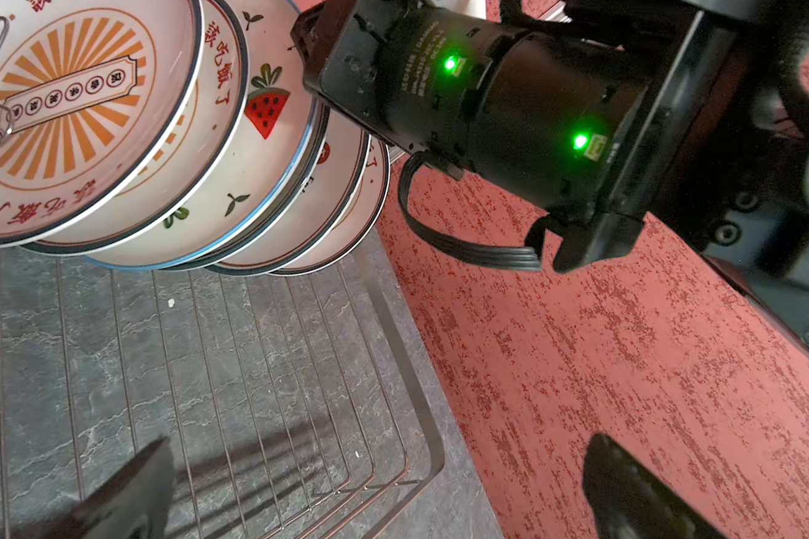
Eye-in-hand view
Q: how much the gripper must go left-right, up-down and front-back for touching the white plate at <94, 65>? (in millimetres) Digits only. Count left and up and forward as positive.
A: [160, 57, 183]
Q: Is the dish rack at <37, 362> to the gripper's left or to its right?
A: left
Q: From where this photo was taken, how far away is the dish rack? (in millimetres) Digits only.
A: 238
